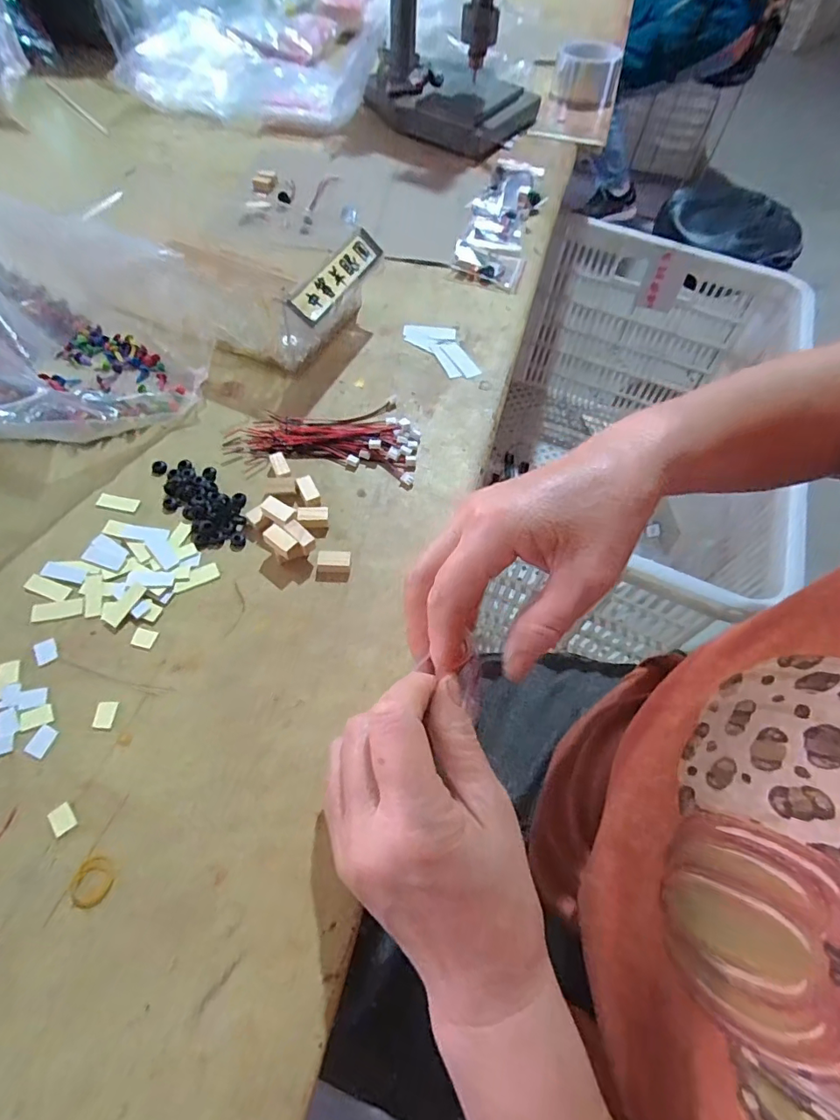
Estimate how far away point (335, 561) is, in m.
0.321
